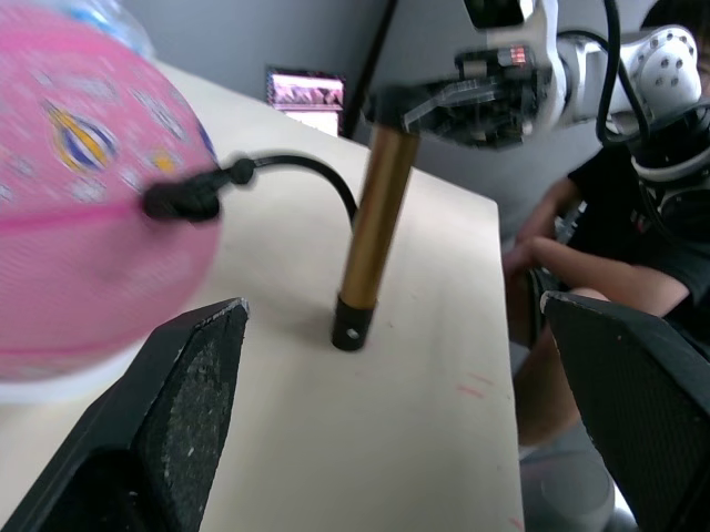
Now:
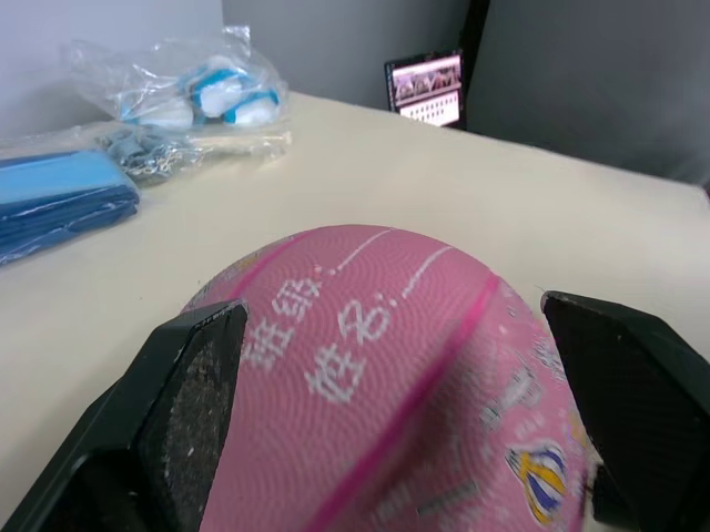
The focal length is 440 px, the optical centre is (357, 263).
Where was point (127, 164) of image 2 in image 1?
out of view
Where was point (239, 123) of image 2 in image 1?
hidden
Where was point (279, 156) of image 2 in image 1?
hidden
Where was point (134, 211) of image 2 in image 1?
out of view
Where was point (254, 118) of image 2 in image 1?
hidden
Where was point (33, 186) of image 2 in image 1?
out of view
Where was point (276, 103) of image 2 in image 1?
hidden
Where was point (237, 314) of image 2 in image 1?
on the gripper
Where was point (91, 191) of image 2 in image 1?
out of view
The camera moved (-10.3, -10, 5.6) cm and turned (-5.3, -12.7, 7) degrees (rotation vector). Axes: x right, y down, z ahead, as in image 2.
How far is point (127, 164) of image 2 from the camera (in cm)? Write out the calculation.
Same point in image 1: out of view, so can't triangulate
Depth by eye ≈ 46.6 cm
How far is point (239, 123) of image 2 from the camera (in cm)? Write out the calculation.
Same point in image 1: hidden, so can't triangulate
Depth by eye ≈ 58.3 cm
